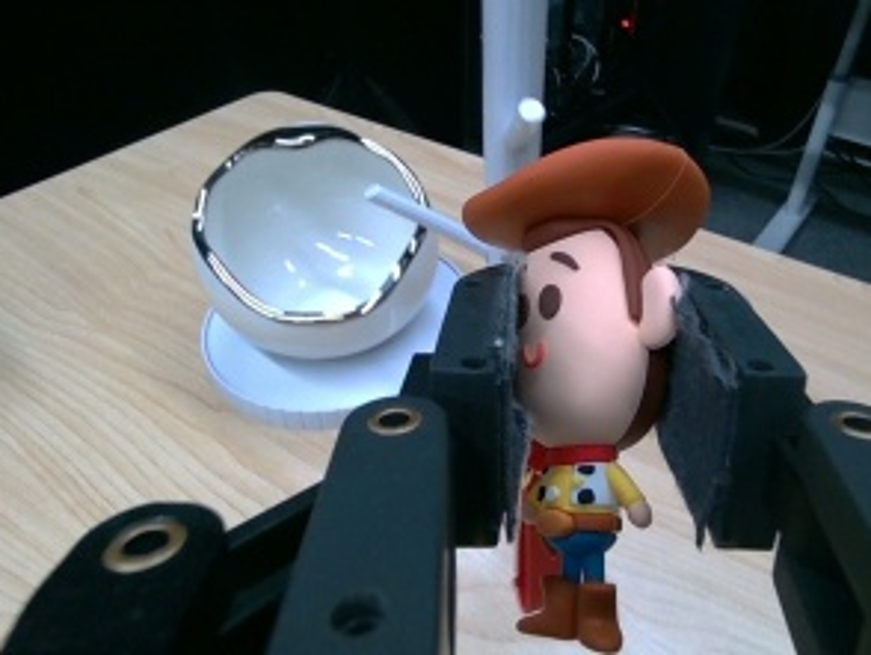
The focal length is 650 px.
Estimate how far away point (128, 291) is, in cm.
44.4
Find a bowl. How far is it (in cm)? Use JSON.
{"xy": [303, 247], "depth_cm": 40.6}
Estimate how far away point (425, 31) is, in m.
1.64
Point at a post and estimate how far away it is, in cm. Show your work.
Position in the image: (511, 34)
Edges: (484, 63), (543, 63)
Size in the image = 543 − 484 = 59 px
Real size ≈ 1.9 cm
Depth = focal length × real size ÷ size in the image = 650 × 1.9 ÷ 59 = 20.9 cm
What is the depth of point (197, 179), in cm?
56.2
